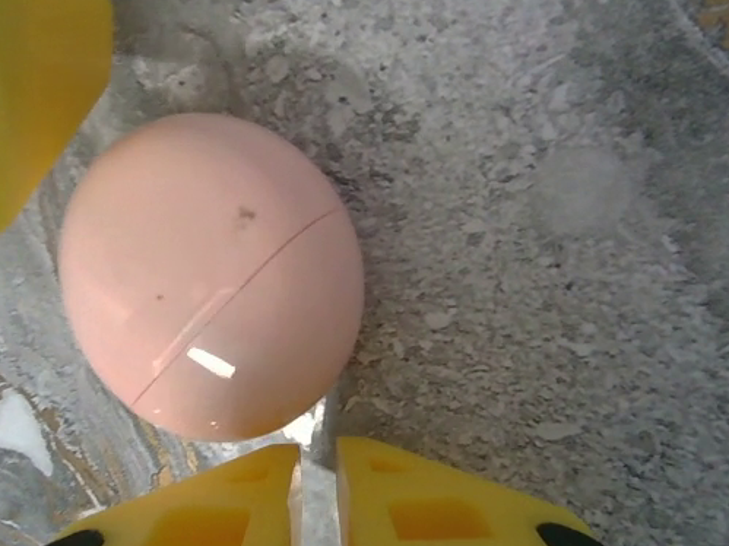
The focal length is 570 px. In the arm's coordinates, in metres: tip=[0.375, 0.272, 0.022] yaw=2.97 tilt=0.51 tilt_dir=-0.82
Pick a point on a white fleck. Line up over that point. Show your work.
White fleck: pixel (12, 428)
Going straight down, the gripper lands at: (329, 452)
Offset right in the image ≈ -0.079 m
Offset up in the image ≈ -0.011 m (measured in the arm's xy plane; from this camera angle, the point appears above the landing spot)
Image right, in the arm's axes = (cos(yaw), sin(yaw)) = (cos(2.97), sin(2.97)) = (-0.985, 0.171)
Image up, in the arm's axes = (-sin(yaw), cos(yaw)) = (-0.171, -0.985)
Move = offset right × image right + offset up × image up = -0.079 × (-0.985, 0.171) + (-0.011) × (-0.171, -0.985) = (0.080, -0.003) m
Goal = tip + move = (0.375, 0.272) + (0.080, -0.003) = (0.455, 0.269) m
Length of the move = √(0.080² + (-0.003)²) = 0.080 m
Lined up before the move (within 0.02 m)? 0.080 ≥ 0.02, so no
